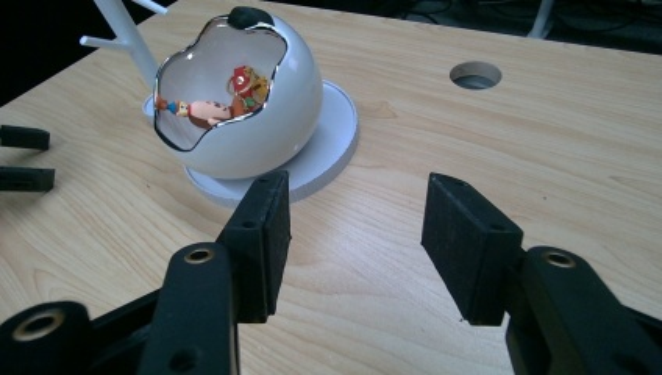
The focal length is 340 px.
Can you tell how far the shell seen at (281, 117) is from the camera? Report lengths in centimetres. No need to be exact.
Close to 22 centimetres.
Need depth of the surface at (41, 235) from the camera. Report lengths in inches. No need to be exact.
About 12 inches.
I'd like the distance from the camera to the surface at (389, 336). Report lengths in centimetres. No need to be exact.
20 centimetres from the camera.
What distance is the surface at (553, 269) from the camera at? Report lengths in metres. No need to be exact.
Depth: 0.06 metres.
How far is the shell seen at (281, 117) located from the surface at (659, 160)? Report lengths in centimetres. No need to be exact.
About 28 centimetres apart.
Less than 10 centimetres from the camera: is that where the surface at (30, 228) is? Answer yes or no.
no
